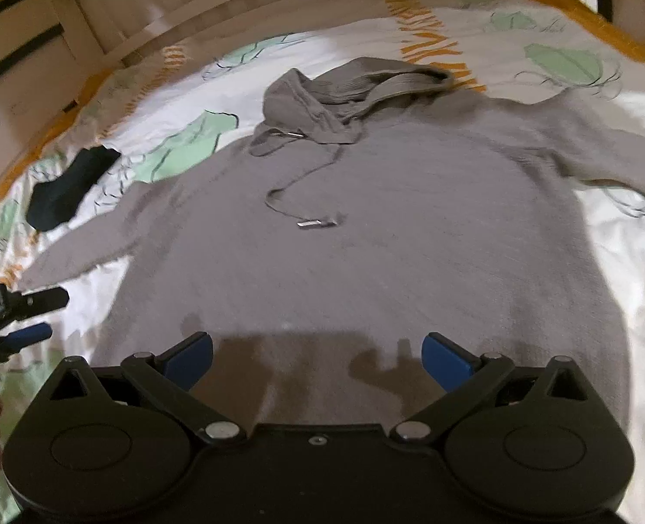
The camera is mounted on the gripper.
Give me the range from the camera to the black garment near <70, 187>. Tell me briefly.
Approximately 51 cm.
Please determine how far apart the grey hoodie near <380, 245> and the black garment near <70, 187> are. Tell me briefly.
My estimate is 64 cm.
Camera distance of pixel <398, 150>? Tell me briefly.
The camera is 29 cm from pixel <398, 150>.
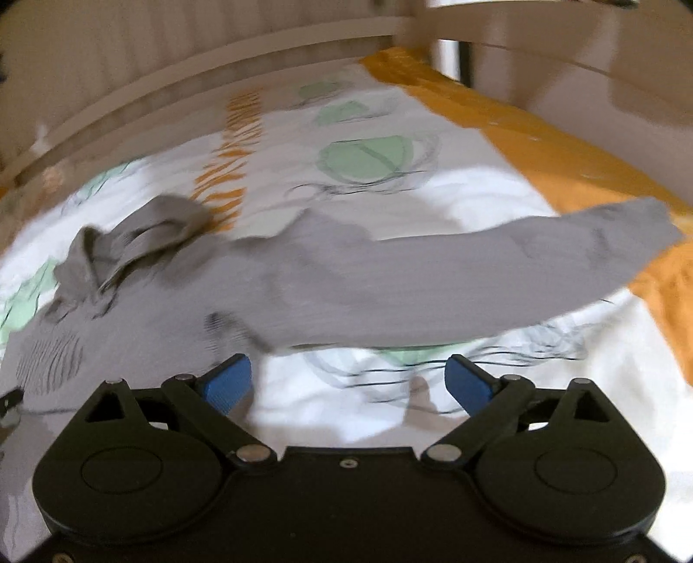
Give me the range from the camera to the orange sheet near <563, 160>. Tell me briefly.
Approximately 31 cm.
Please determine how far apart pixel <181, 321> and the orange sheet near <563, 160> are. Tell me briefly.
My estimate is 46 cm.
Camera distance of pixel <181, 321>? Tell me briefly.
The camera is 26 cm from pixel <181, 321>.
